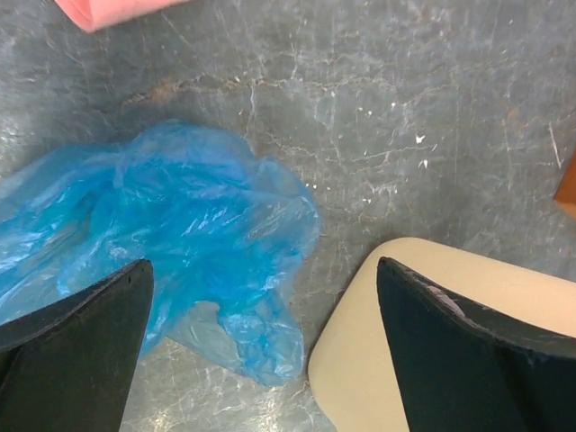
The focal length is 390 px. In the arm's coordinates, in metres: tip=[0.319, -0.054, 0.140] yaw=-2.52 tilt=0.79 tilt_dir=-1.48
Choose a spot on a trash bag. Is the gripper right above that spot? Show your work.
Trash bag: at (170, 198)
Going straight down, the gripper lands at: (232, 245)
Offset right in the picture: about -0.021 m
Offset up in the picture: about 0.020 m
Picture right, in the arm's axes = (cos(yaw), sin(yaw)) = (cos(-2.52), sin(-2.52)) = (-0.813, -0.582)
Picture up, in the arm's axes = (-sin(yaw), cos(yaw)) = (0.582, -0.813)
Move = offset right * picture right + offset up * picture up = -0.021 * (-0.813, -0.582) + 0.020 * (0.582, -0.813) = (0.029, -0.004) m
Goal = tip + move = (0.319, -0.054) + (0.029, -0.004) = (0.348, -0.058) m
Distance to move = sqrt(0.029^2 + (-0.004)^2) = 0.029 m
Lined up (within 0.02 m)? 0.029 >= 0.02, so no
